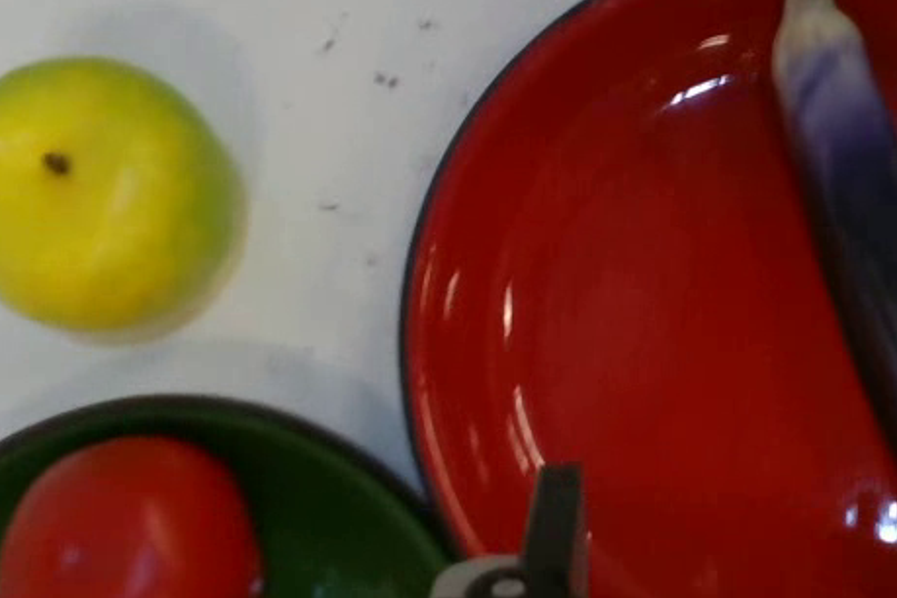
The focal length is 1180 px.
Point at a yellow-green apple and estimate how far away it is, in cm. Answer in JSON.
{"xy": [106, 194], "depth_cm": 34.2}
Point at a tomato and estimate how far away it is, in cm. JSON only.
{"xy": [122, 563], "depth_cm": 32.0}
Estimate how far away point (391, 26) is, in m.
0.421
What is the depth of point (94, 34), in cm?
43.4
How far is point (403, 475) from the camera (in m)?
0.378
